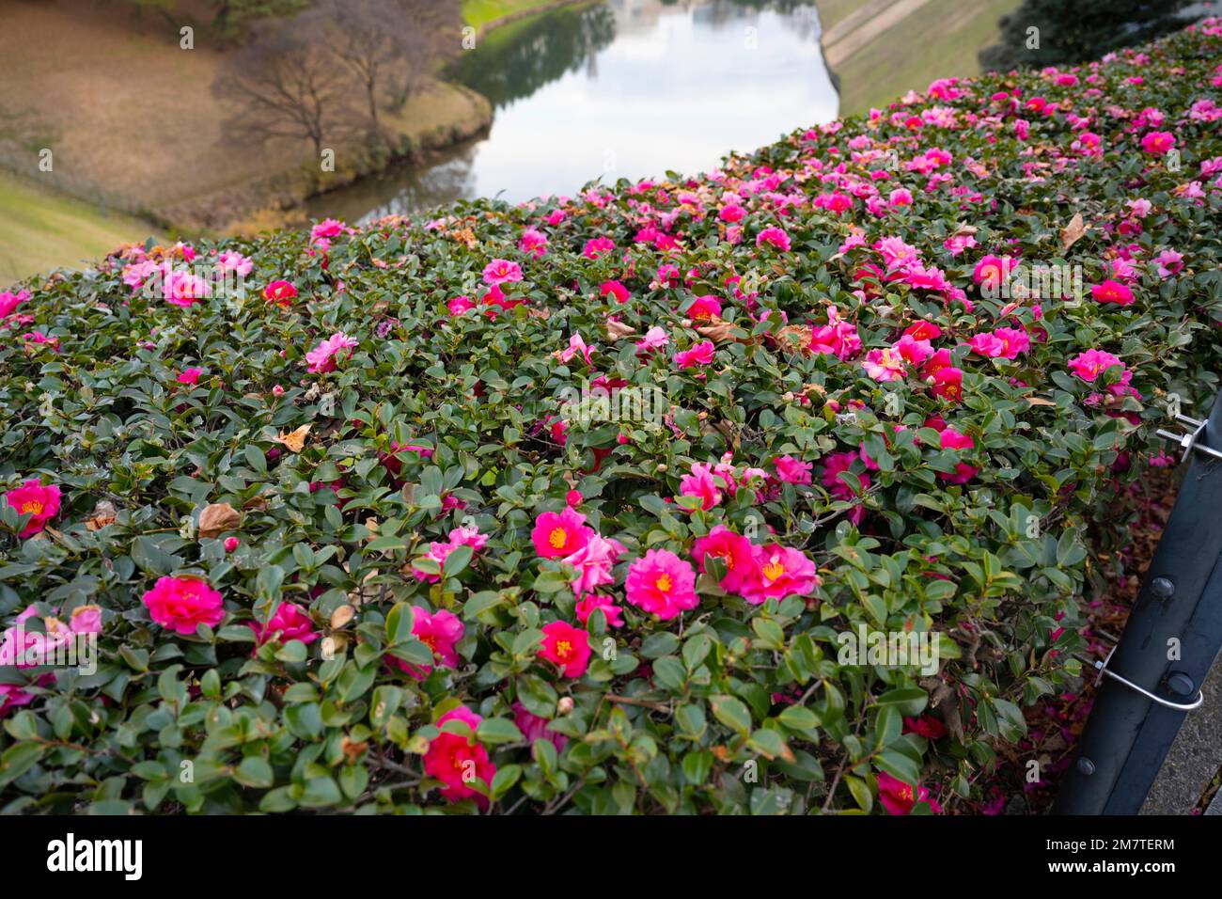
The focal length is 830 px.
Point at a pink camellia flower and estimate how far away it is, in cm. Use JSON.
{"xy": [460, 760], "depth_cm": 57.9}
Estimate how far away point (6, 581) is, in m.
0.738
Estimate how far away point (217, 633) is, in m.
0.684
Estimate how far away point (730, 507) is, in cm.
76.5
